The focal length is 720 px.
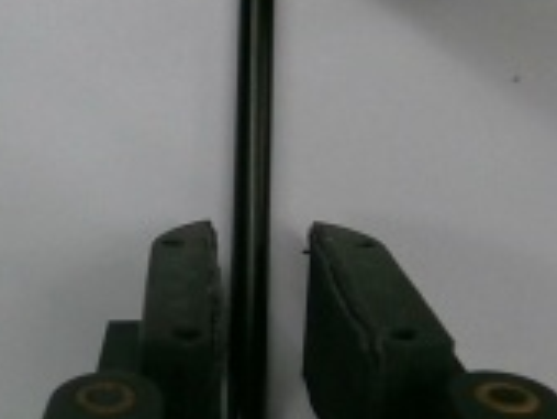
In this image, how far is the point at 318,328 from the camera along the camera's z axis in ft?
0.296

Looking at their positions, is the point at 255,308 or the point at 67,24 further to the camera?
the point at 67,24

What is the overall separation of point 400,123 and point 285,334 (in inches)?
1.68

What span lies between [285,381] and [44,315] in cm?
3.9

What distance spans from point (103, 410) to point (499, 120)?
0.084 meters

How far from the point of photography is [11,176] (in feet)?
0.365

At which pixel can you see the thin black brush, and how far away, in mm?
(252,176), 114 mm

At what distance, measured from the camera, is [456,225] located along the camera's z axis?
0.118m

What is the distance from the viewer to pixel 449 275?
0.117 metres

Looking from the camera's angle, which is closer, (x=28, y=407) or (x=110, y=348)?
(x=110, y=348)

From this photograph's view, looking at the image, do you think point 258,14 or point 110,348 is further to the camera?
point 258,14

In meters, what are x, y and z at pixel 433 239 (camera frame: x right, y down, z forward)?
(0.024, 0.005, 0.117)

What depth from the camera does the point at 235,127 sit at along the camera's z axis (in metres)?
0.117

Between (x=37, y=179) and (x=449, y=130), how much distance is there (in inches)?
2.65

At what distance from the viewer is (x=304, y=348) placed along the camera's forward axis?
9.6cm

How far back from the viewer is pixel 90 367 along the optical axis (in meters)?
0.108

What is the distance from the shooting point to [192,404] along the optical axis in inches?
2.79

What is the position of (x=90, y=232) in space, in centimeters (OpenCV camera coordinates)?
(-3.0, 0.4, 11.1)
